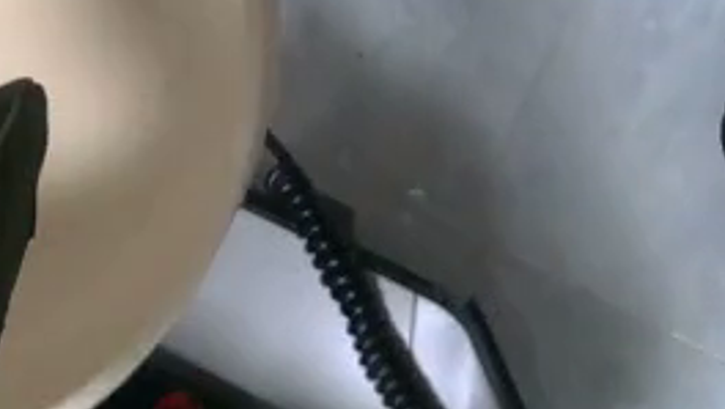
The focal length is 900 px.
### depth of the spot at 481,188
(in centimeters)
About 71 cm.

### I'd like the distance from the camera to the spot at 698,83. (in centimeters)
About 68 cm.

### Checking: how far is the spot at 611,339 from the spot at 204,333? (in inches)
About 14 in.

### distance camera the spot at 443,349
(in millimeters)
About 478 mm.

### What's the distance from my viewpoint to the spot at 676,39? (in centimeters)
About 68 cm.

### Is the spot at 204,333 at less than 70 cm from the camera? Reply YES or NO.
YES.

